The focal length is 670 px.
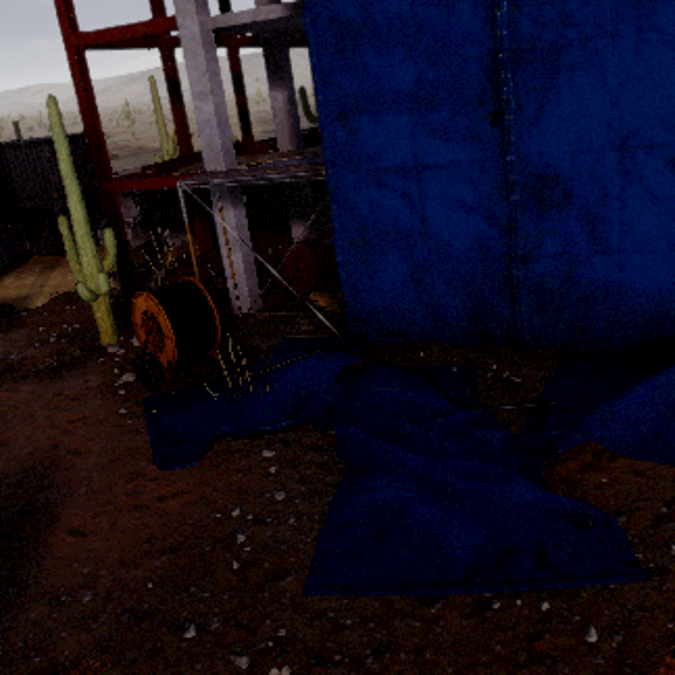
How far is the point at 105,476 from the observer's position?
11784 mm

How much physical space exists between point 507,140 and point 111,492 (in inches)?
369

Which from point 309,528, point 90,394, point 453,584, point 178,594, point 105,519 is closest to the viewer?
point 453,584

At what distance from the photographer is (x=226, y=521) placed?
10059mm

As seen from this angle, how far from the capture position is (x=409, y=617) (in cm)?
784

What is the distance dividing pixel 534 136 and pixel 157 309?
833 centimetres

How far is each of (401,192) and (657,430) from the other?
22.0 ft

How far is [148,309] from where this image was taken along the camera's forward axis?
1436 centimetres

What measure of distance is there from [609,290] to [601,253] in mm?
783

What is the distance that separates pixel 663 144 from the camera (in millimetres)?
11333

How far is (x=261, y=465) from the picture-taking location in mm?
11304

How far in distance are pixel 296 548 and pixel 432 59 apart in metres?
9.06

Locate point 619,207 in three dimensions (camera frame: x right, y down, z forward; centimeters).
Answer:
(533, -249, 1206)

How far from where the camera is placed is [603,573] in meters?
7.89

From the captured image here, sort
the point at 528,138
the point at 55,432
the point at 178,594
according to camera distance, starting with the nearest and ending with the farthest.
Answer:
1. the point at 178,594
2. the point at 528,138
3. the point at 55,432

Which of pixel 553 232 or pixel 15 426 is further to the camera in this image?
pixel 15 426

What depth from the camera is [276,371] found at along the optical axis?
14324 millimetres

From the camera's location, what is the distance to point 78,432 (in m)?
13.5

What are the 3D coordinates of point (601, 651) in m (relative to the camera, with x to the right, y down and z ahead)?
(2.70, 3.14, 7.02)

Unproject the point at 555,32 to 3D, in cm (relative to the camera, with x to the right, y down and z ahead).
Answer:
(394, -554, 1129)

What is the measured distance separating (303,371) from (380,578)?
19.1ft

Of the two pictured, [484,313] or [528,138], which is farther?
[484,313]

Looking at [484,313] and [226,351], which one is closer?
[484,313]
